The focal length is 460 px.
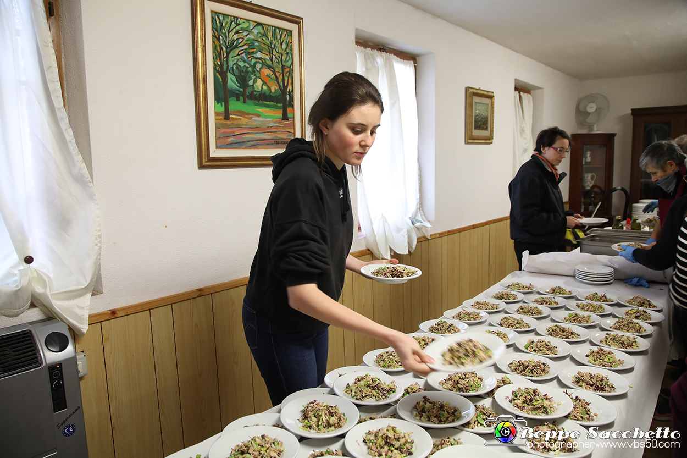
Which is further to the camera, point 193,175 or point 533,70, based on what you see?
point 533,70

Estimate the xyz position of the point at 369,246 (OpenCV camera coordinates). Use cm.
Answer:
(17, 12, 299)

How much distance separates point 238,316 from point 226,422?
19.5 inches

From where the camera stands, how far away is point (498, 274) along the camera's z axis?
478 cm

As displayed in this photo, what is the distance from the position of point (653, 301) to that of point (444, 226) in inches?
73.5

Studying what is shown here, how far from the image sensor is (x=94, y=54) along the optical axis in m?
1.62

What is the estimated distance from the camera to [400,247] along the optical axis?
321 centimetres

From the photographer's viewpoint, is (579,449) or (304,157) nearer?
(579,449)

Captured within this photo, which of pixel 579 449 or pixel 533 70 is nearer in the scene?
pixel 579 449

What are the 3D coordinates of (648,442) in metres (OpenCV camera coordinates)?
(1.34, 0.94, 2.01)

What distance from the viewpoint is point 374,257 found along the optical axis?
10.00ft

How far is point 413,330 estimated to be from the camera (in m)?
3.52

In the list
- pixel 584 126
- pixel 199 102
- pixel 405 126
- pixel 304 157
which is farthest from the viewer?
pixel 584 126

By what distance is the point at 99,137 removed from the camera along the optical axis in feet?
5.45

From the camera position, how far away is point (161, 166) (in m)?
1.86

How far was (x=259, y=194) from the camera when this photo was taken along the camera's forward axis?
2250mm

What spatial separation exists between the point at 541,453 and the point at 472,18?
344cm

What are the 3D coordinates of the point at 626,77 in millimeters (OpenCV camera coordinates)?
(4037, -2166, 6512)

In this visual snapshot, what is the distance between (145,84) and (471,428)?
1.65 meters

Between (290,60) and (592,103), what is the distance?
571 centimetres

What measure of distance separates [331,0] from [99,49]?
1.37 m

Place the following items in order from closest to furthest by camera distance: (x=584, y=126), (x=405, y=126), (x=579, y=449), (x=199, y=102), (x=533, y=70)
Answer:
(x=579, y=449) → (x=199, y=102) → (x=405, y=126) → (x=533, y=70) → (x=584, y=126)

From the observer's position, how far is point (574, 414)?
115cm
